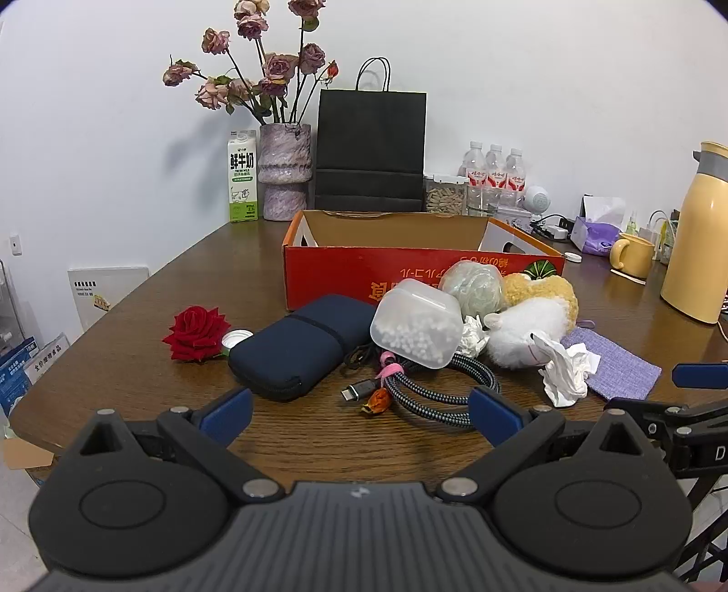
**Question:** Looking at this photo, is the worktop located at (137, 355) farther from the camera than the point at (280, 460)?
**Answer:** Yes.

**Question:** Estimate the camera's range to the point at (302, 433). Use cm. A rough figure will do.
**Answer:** ~21 centimetres.

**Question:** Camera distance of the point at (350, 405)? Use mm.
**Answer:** ~239 millimetres.

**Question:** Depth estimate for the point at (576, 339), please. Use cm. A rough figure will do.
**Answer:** ~31 centimetres.

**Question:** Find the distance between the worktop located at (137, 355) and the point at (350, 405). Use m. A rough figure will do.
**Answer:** ~0.21 metres.

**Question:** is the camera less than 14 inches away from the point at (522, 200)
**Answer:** No.

